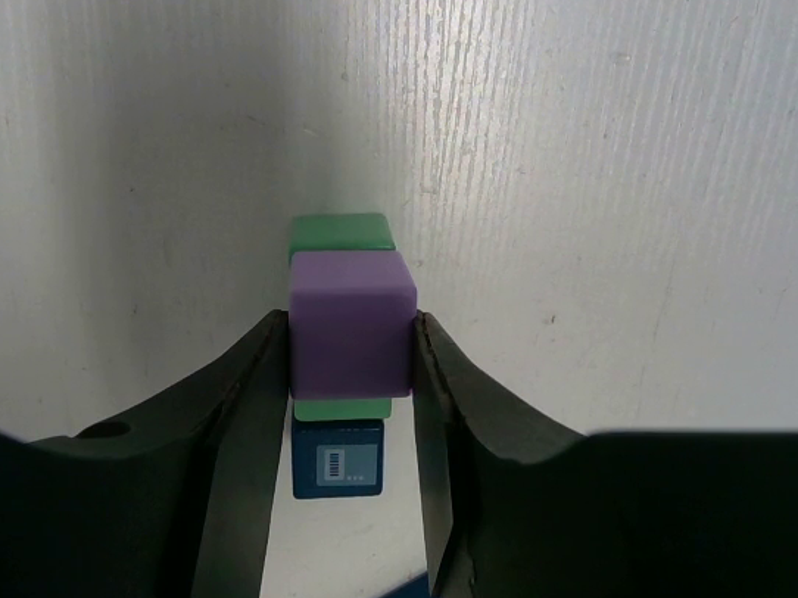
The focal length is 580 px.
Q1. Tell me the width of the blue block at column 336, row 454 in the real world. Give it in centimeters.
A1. Approx. 2.9 centimeters.

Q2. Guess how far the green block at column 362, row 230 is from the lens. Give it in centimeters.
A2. Approx. 17.0 centimeters.

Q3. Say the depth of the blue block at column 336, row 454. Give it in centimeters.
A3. Approx. 18.3 centimeters.

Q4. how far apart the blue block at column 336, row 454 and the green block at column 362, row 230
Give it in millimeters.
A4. Approx. 72 millimeters.

